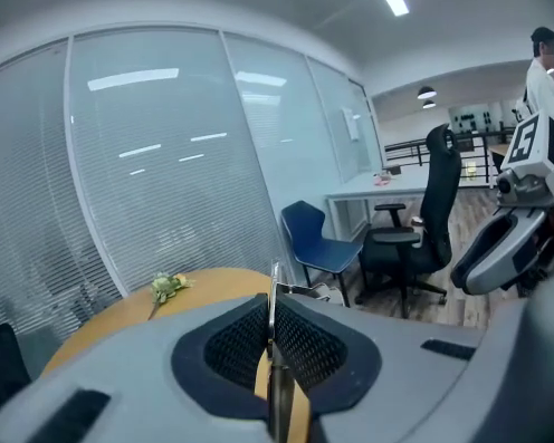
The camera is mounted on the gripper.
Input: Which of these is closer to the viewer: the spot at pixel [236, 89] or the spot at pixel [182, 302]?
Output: The spot at pixel [182, 302].
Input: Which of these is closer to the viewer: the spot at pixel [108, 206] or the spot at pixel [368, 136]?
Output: The spot at pixel [108, 206].
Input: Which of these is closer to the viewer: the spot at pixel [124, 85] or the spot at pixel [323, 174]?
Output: The spot at pixel [124, 85].
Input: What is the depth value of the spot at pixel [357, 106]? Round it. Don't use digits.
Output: Two hundred twenty-six centimetres.
